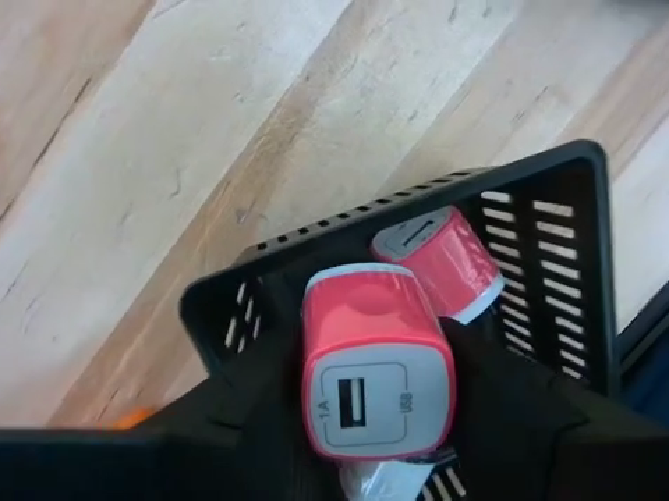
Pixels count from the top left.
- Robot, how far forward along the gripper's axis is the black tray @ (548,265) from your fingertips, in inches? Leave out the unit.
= 1.5
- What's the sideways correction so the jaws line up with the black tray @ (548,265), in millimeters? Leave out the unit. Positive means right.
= +60
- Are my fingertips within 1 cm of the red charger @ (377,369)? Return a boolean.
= false
